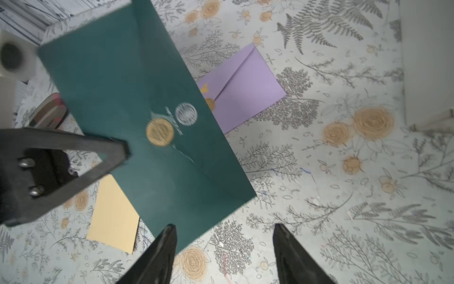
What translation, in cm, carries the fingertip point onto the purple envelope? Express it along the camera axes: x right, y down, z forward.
(3.2, -12.2, 15.6)
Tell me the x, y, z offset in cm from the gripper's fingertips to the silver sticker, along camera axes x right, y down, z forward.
(-3.8, -7.5, 5.8)
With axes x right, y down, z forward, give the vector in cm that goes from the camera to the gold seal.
(-6.1, -0.9, 15.1)
